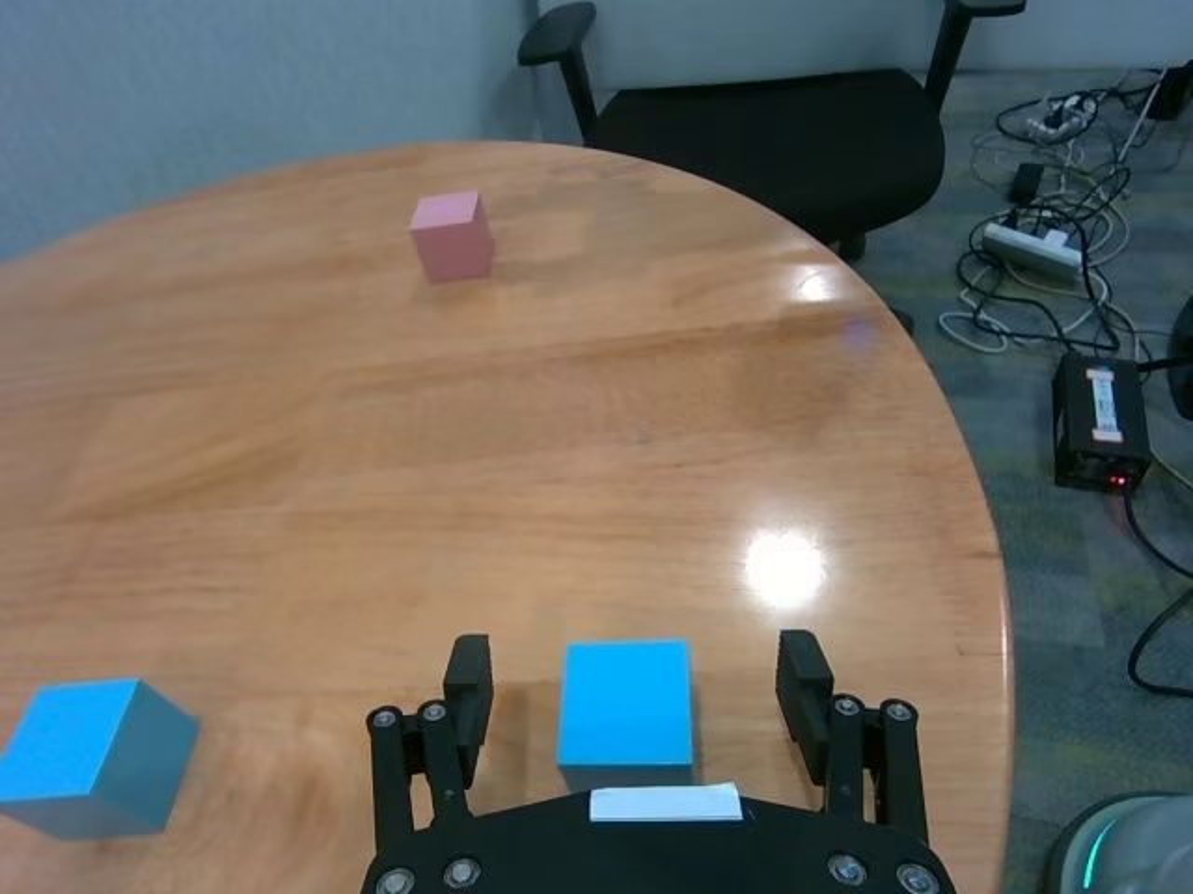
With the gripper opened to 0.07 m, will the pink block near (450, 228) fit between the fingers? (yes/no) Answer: yes
